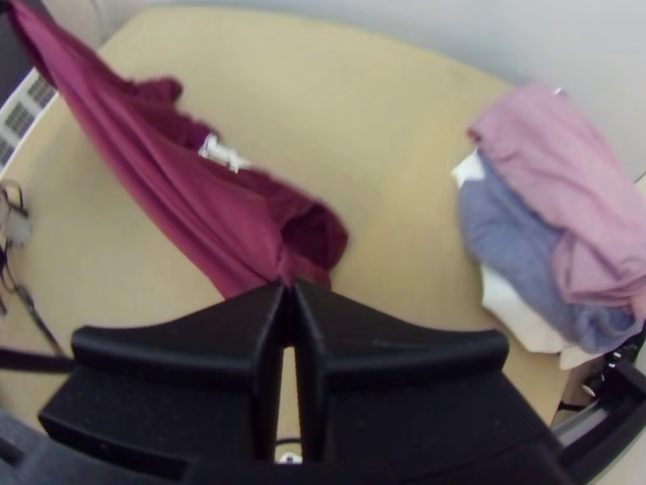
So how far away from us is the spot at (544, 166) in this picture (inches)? 10.0 inches
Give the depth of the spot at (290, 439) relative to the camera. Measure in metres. 0.299 metres
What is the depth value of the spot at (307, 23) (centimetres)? 51.1 centimetres
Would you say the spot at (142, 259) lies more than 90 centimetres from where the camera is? nope
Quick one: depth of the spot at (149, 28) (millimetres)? 569 millimetres
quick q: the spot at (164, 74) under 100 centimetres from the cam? yep
